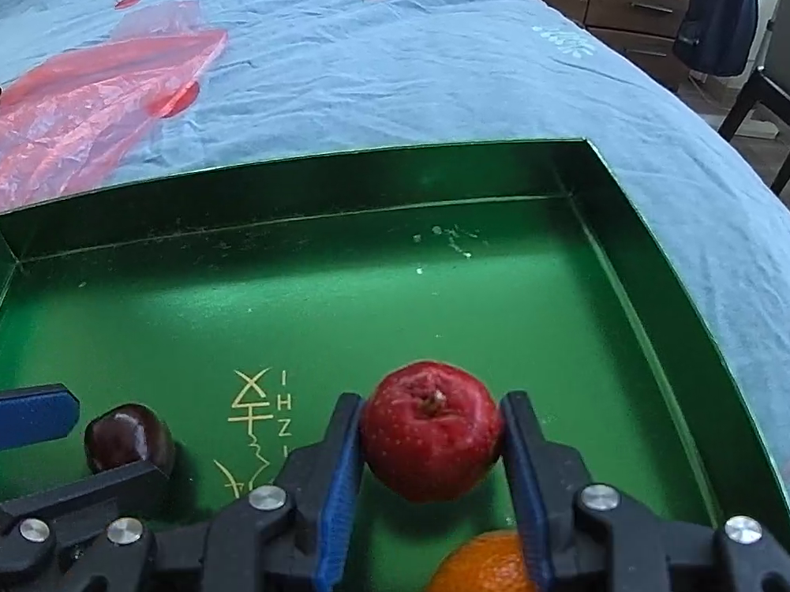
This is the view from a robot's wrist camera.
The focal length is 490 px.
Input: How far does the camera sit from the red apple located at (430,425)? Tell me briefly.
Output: Somewhere near 10 cm.
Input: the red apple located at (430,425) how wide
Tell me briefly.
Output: roughly 3 cm
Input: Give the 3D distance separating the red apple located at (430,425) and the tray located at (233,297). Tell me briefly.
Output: approx 11 cm
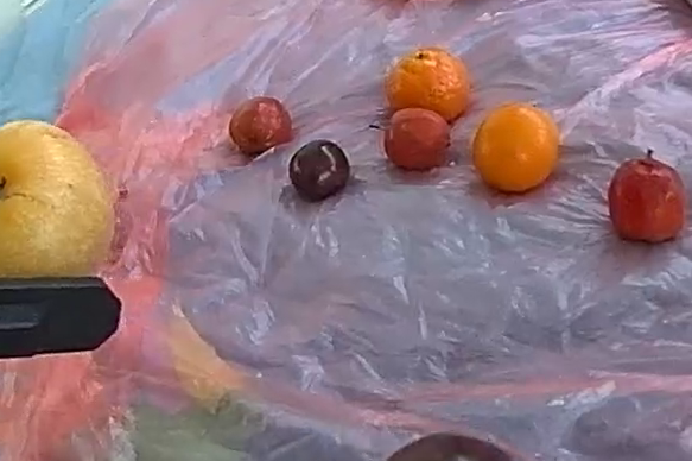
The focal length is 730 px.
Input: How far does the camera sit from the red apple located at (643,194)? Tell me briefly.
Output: Somewhere near 29 cm.
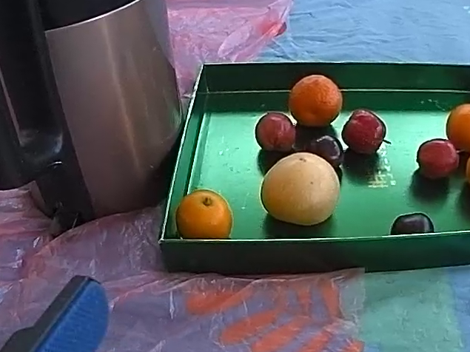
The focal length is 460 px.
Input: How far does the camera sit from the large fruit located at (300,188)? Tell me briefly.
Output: Somewhere near 29 cm.
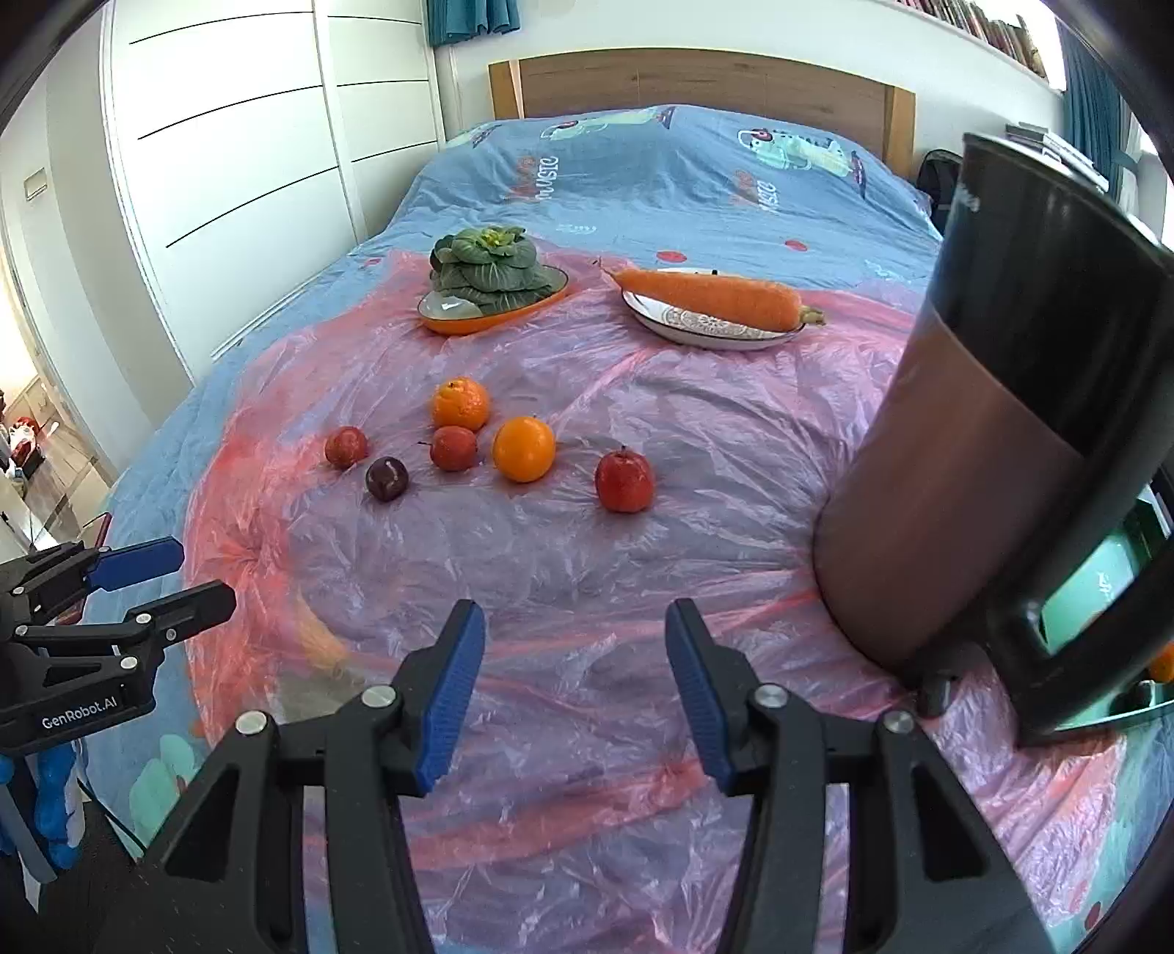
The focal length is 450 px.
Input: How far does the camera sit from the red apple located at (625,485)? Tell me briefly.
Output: Somewhere near 25 cm.
